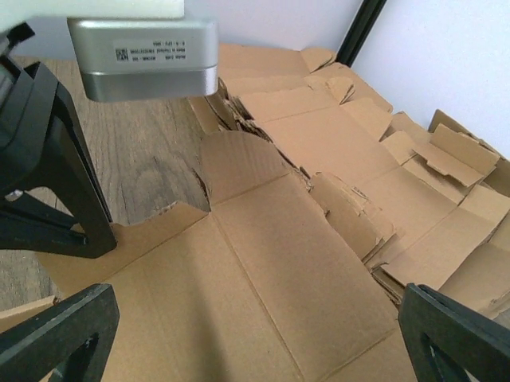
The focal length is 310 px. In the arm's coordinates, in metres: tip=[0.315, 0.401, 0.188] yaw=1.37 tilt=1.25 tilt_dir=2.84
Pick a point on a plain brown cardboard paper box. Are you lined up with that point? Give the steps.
Plain brown cardboard paper box: pixel (247, 290)
Spot straight below the gripper: (206, 375)
Offset right in the picture ~ 0.014 m
Offset up in the picture ~ 0.038 m
Picture right, in the arm's axes = (cos(yaw), sin(yaw)) = (cos(1.37), sin(1.37)) = (0.199, 0.980)
Picture up, in the arm's axes = (-sin(yaw), cos(yaw)) = (-0.980, 0.199)
Move = offset right * picture right + offset up * picture up = 0.014 * (0.199, 0.980) + 0.038 * (-0.980, 0.199) = (-0.034, 0.021) m
Target = tip + move = (0.315, 0.401) + (-0.034, 0.021) = (0.281, 0.422) m
Length of the move = sqrt((-0.034)**2 + 0.021**2) = 0.040 m
Lined up (within 0.02 m)? 0.040 >= 0.02, so no
